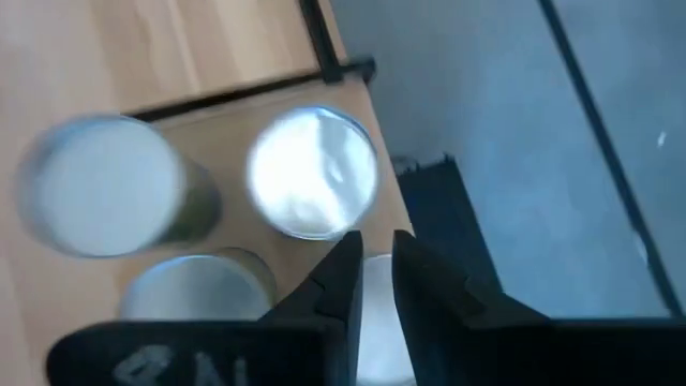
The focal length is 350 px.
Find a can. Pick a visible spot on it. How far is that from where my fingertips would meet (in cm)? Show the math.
Where the fingertips would meet: pixel (376, 251), depth: about 10.9 cm
Can: pixel (313, 165), depth: about 18.0 cm
Forward = object depth - fingertip depth = 18.0 - 10.9 = 7.1 cm
Right of the fingertips: about -2.5 cm
Down from the fingertips: about -3.2 cm
Distance = sqrt(forward^2 + right^2 + down^2) = sqrt(7.1^2 + (-2.5)^2 + (-3.2)^2) = 8.2 cm
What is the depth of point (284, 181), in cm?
17.7
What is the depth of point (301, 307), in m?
0.06
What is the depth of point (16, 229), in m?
0.37
